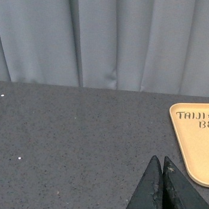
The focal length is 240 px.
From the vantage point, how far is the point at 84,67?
0.581 metres

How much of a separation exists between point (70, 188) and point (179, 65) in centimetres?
36.1

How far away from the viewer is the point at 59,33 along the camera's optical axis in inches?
21.63

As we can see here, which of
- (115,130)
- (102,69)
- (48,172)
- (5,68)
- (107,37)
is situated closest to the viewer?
(48,172)

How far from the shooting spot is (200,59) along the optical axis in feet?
1.737

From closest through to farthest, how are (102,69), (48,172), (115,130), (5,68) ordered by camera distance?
(48,172) → (115,130) → (102,69) → (5,68)

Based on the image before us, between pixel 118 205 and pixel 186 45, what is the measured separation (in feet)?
1.196

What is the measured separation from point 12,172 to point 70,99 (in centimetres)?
23.4

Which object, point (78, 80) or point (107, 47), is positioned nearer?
point (107, 47)

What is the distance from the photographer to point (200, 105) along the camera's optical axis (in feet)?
1.743

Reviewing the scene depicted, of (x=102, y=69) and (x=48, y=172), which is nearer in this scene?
(x=48, y=172)

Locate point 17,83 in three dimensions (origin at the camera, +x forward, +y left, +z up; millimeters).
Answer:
(649, 220, 52)

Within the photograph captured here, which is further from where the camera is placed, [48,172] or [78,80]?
[78,80]

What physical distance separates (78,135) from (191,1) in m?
0.342

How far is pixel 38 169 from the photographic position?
0.391 meters

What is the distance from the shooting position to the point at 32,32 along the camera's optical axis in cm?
56.1

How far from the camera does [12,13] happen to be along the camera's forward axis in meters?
0.546

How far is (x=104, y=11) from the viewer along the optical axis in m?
0.501

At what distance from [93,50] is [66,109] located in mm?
146

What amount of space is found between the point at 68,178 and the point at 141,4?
36.4 centimetres

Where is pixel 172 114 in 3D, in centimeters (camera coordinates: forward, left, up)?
(51.3, -14.9, -2.1)

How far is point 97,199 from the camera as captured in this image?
338 millimetres

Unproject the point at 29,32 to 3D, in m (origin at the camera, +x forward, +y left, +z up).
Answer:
(0.563, 0.163, 0.158)
